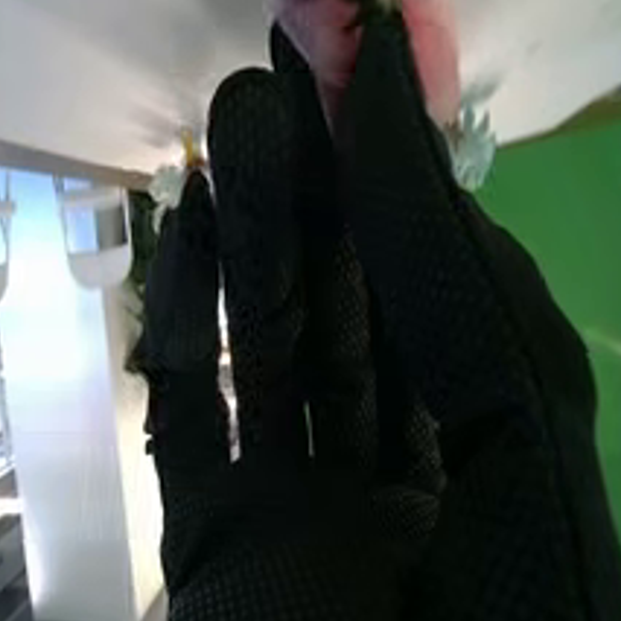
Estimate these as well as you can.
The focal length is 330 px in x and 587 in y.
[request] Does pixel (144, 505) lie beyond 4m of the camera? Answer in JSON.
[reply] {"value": false}
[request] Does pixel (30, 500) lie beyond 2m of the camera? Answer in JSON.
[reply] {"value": true}
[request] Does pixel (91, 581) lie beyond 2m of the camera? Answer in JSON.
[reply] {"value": true}
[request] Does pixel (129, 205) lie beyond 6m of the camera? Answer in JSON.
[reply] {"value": false}
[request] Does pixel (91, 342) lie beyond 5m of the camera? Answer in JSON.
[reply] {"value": false}
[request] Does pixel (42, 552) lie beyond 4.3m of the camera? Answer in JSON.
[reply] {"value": false}
